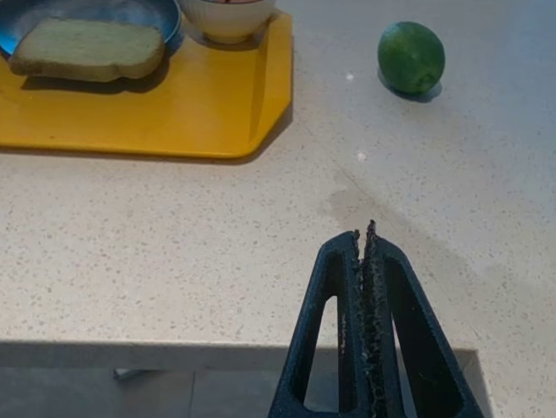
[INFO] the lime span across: 6.8 cm
